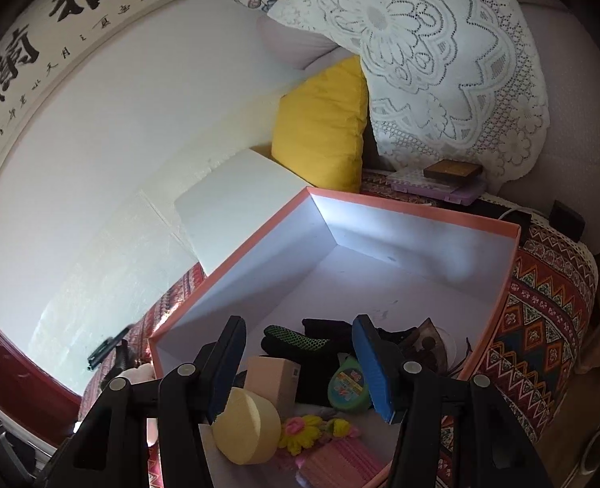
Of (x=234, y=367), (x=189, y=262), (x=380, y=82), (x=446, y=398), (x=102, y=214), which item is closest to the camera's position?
(x=446, y=398)

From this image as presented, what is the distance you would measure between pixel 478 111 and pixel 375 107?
257 mm

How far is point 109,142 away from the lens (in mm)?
553

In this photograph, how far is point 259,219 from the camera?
0.54 m

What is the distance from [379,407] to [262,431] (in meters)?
0.16

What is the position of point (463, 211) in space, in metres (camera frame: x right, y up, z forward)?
(0.277, 0.059, 0.353)

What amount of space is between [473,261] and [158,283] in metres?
0.89

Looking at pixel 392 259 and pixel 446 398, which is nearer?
pixel 446 398

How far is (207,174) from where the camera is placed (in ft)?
2.42

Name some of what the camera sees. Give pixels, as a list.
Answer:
- wall scroll (43, 38)

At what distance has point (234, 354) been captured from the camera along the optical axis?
9.1 cm

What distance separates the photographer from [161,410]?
50 mm

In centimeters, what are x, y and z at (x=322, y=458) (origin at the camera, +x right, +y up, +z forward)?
(1.9, -17.3, 14.4)

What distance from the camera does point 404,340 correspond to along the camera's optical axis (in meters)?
0.22

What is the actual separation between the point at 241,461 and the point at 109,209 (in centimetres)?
79.5

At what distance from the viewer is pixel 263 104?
74.0 centimetres

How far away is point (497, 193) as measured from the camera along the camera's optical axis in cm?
35.2

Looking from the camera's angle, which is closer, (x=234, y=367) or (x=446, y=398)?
(x=446, y=398)
